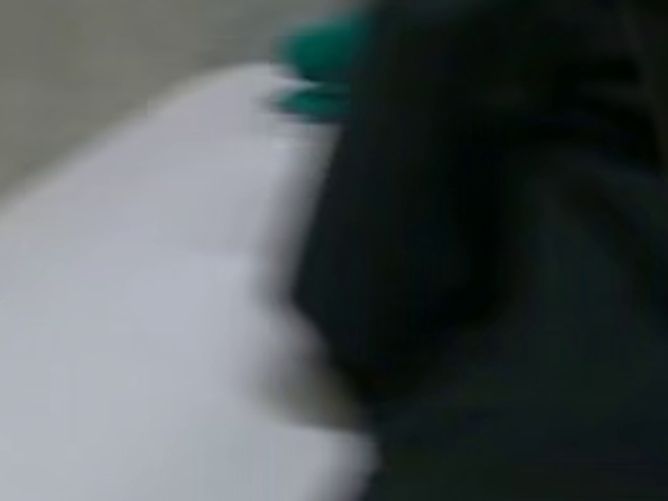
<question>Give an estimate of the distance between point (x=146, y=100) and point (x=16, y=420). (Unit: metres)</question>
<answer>about 0.513 metres</answer>
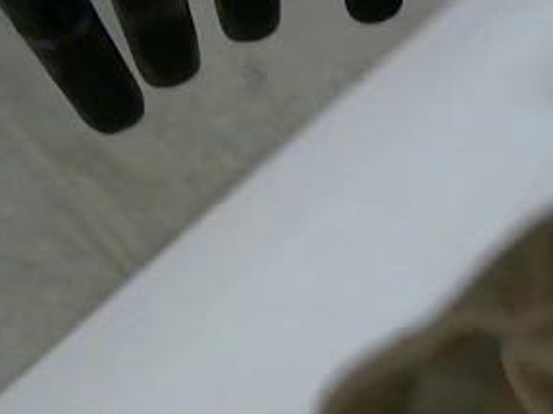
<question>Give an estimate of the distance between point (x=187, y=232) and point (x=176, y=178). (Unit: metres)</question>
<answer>about 0.051 metres</answer>
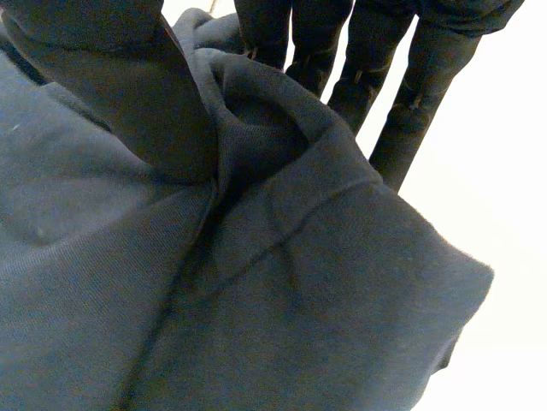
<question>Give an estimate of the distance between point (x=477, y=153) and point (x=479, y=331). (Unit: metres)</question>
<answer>about 0.296 metres</answer>
